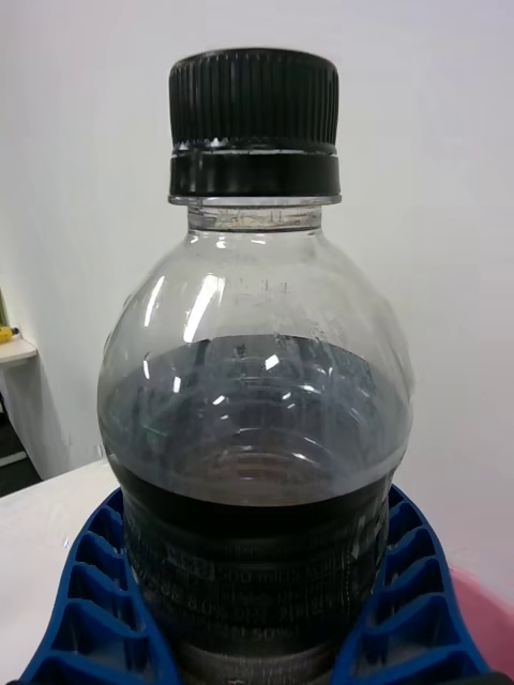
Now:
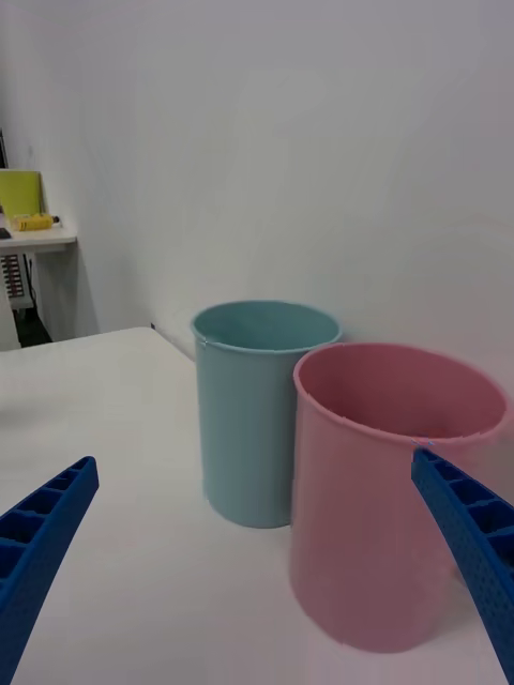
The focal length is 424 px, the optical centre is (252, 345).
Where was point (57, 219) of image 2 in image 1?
[16, 331]
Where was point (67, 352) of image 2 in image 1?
[18, 508]
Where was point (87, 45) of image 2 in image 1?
[29, 172]
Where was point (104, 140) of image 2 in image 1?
[52, 261]
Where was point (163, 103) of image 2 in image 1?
[102, 233]
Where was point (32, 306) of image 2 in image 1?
[3, 412]
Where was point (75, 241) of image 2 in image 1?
[36, 354]
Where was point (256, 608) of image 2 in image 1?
out of view
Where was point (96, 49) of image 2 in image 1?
[37, 177]
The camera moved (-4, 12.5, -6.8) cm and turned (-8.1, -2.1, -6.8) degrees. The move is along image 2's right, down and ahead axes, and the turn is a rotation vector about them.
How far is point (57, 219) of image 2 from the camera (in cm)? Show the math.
In image 1: (16, 331)
Lens distortion: small
Without the rotation = (16, 331) rotated by (8.1, 2.1, 6.8) degrees = (38, 244)
Disparity in y = 244 - 219 = 25 px
Pixels from centre = 244 - 345 = -101 px
Depth = (focal length * move down - pixels from centre * move ahead) / disparity = (424 * 12.5 - (-101) * (-6.8)) / 25 = (5300 - 686.8) / 25 = 4613.2 / 25 = 184.5 cm
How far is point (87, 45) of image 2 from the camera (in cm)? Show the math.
In image 1: (29, 172)
Lens distortion: too large to triangulate
Depth by eye: about 107.1 cm
